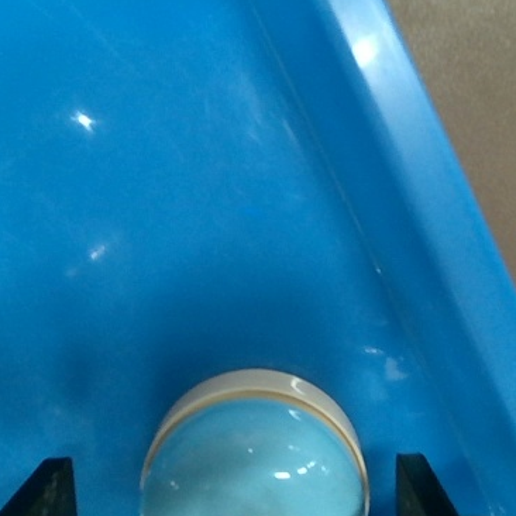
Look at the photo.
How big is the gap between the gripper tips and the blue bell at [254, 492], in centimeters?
4.0
